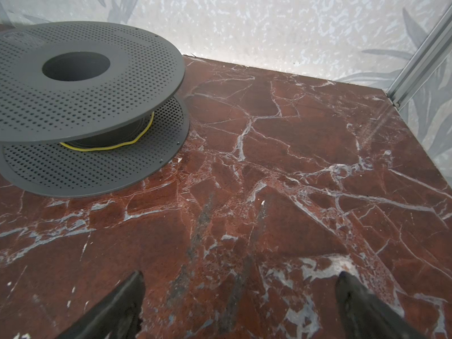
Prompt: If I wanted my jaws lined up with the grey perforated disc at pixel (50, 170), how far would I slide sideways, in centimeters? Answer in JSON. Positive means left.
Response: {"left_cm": 18.1}

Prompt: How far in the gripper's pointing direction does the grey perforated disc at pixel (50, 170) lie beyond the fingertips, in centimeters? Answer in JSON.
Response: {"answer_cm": 10.7}

